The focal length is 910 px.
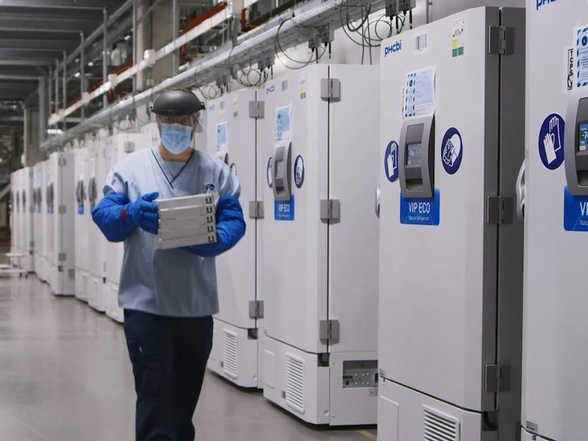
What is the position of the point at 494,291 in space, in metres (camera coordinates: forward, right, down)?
(3.60, 0.80, 0.28)

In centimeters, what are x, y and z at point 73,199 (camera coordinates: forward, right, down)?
(1268, -307, -29)

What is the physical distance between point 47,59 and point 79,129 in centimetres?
370

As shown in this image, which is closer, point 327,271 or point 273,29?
point 327,271

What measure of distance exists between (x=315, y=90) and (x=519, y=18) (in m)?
1.53

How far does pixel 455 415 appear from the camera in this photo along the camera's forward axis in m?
3.69

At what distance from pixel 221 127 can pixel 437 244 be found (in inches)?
115

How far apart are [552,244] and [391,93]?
1467mm

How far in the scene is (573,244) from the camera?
2809 millimetres

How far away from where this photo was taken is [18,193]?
61.4 feet

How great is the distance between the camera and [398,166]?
408 cm

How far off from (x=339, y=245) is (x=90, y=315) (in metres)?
6.04

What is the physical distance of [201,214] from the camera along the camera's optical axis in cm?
331

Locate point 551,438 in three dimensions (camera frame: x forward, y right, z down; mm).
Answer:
(2925, 829, 704)

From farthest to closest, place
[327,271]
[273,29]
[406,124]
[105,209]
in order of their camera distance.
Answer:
[273,29]
[327,271]
[406,124]
[105,209]

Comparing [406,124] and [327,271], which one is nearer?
[406,124]

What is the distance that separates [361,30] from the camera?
5.69 metres

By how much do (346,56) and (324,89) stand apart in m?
1.06

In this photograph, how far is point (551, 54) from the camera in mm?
2913

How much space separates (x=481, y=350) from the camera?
3.60m

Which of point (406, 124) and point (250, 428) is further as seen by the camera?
point (250, 428)

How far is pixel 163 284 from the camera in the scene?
3349 millimetres

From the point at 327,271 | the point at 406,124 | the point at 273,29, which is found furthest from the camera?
the point at 273,29
